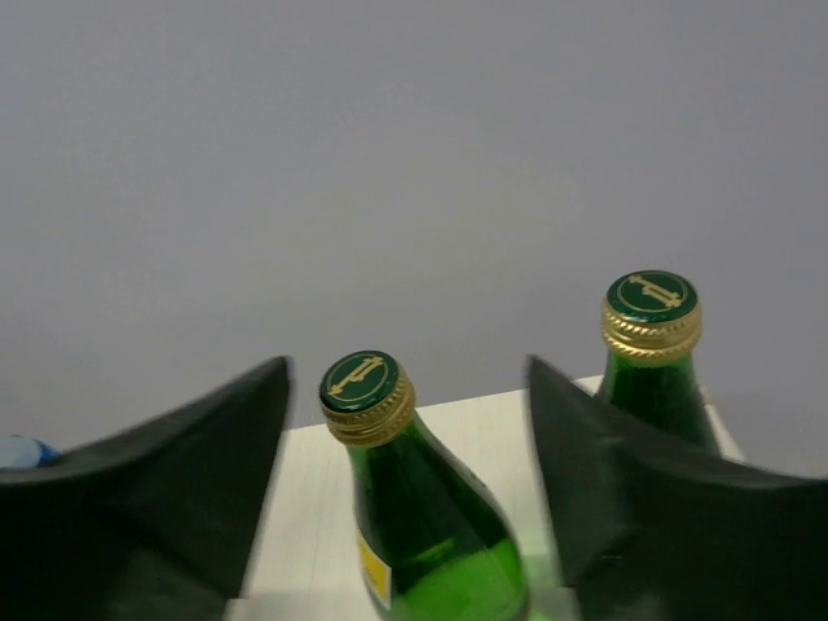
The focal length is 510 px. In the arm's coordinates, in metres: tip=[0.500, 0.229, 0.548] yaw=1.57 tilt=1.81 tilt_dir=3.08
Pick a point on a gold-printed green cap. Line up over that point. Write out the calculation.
Gold-printed green cap: pixel (651, 309)
Where the gripper would land: (425, 421)
Error right in the image ≈ 0.071 m
Error up in the image ≈ 0.006 m
Image right, in the arm's axes = (cos(yaw), sin(yaw)) = (cos(1.57), sin(1.57)) = (0.001, 1.000)
Image up, in the arm's axes = (-sin(yaw), cos(yaw)) = (-1.000, 0.001)
Move = error right × image right + error up × image up = 0.071 × (0.001, 1.000) + 0.006 × (-1.000, 0.001) = (-0.006, 0.071) m
New position = tip + move = (0.500, 0.229) + (-0.006, 0.071) = (0.494, 0.300) m
Length of the move = √((-0.006)² + 0.071²) = 0.071 m
Lined up already (within 0.02 m)? 0.071 ≥ 0.02, so no
